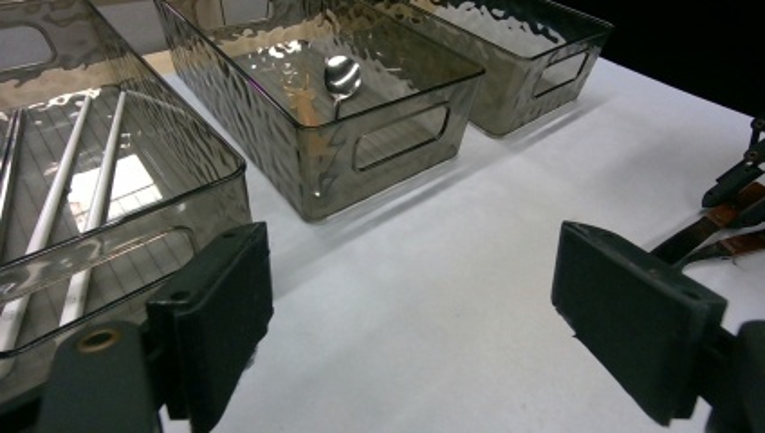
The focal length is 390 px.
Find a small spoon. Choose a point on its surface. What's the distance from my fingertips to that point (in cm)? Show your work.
Where the fingertips would meet: pixel (415, 242), depth: about 11.4 cm
Small spoon: pixel (343, 69), depth: about 36.0 cm
Ahead = object depth - fingertip depth = 36.0 - 11.4 = 24.6 cm
Right of the fingertips: about -4.5 cm
Down from the fingertips: about -14.3 cm
Total distance = sqrt(ahead^2 + right^2 + down^2) = sqrt(24.6^2 + (-4.5)^2 + (-14.3)^2) = 28.8 cm
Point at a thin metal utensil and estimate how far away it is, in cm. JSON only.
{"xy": [44, 224], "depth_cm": 23.5}
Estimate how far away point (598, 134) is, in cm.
38.1
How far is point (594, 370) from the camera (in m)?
0.211
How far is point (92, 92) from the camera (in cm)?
33.9
